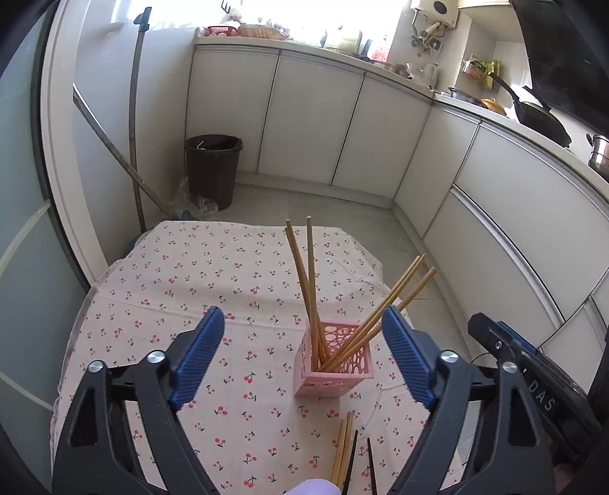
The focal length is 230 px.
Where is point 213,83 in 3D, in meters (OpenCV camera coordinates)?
(-0.413, -0.755, 0.818)

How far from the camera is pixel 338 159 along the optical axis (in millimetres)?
1148

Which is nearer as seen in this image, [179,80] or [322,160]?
[179,80]

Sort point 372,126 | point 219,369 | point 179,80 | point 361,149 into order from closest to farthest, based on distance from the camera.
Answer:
point 219,369, point 179,80, point 372,126, point 361,149

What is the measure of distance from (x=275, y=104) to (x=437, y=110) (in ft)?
2.647

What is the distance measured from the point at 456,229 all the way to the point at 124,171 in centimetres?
121.7

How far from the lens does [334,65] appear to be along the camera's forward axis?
0.816 meters

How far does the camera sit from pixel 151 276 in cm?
36.5

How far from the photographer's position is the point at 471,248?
0.727m

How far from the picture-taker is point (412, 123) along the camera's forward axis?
3.320 feet

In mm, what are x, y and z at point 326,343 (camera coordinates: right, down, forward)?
(27, 116, 272)

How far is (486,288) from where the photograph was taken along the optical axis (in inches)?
24.93

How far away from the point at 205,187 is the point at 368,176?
84.6cm

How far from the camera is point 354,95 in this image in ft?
3.015

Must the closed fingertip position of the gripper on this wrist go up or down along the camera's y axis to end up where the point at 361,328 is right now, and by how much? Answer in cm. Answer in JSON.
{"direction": "down", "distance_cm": 6.2}

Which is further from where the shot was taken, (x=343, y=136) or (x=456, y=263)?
(x=343, y=136)

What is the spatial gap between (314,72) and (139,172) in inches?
32.74

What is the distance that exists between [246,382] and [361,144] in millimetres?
1146

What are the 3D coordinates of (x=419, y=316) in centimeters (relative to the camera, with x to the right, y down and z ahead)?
(43.5, 25.7, 78.5)

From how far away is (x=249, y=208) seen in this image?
1070mm

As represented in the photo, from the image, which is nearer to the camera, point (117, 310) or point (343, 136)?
point (117, 310)

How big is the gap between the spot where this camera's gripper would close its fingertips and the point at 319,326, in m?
0.145

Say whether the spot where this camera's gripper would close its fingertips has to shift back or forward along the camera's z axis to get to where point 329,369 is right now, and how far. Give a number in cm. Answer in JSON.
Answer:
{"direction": "forward", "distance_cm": 13.7}

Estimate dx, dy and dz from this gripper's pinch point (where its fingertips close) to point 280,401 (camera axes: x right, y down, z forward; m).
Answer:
(-0.032, 0.173, 0.138)

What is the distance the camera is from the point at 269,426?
23.7 centimetres

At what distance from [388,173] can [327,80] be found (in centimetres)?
61.2

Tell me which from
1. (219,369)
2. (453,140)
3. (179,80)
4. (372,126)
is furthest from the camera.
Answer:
(372,126)
